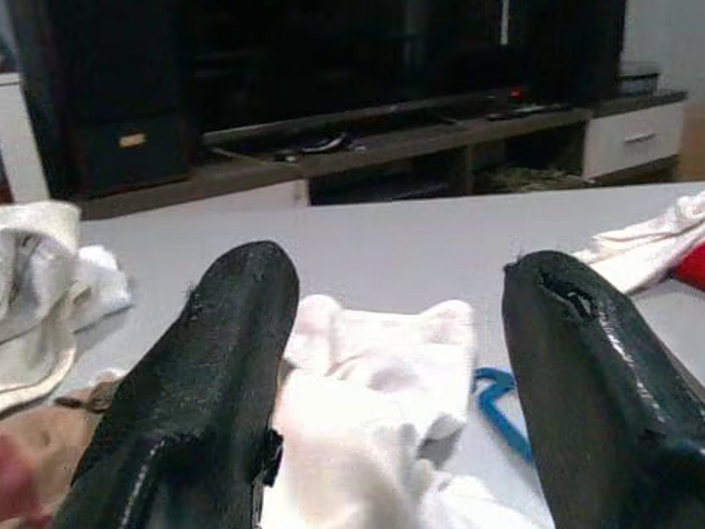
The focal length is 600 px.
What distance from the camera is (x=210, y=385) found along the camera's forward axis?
6.4cm

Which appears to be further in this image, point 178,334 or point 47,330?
point 47,330

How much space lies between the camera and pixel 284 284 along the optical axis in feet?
0.319

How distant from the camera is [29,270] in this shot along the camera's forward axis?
0.391 metres

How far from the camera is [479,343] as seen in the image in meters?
0.407

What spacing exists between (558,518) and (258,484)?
0.136 ft

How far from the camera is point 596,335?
72 mm

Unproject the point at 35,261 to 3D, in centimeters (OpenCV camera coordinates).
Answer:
(-21.2, -0.2, 39.1)

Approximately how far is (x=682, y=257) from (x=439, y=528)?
34.4cm

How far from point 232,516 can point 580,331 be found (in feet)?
0.155

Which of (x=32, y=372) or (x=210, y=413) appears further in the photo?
(x=32, y=372)

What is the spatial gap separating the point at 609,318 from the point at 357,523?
0.155m

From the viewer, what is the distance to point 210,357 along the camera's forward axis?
6.8 centimetres

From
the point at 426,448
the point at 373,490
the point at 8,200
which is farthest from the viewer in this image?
the point at 8,200

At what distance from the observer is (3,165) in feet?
3.580

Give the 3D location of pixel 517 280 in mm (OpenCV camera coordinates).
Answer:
(27, 3, 96)

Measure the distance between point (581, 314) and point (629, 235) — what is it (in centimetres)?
47.3

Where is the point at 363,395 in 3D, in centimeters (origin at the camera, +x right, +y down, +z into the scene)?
(0.4, 5.0, 23.0)

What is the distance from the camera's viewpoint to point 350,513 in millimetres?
204

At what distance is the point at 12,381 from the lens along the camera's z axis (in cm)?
36.4

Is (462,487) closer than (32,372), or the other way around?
(462,487)

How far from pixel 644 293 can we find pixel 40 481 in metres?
0.423

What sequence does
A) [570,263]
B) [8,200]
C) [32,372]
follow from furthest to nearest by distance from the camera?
1. [8,200]
2. [32,372]
3. [570,263]
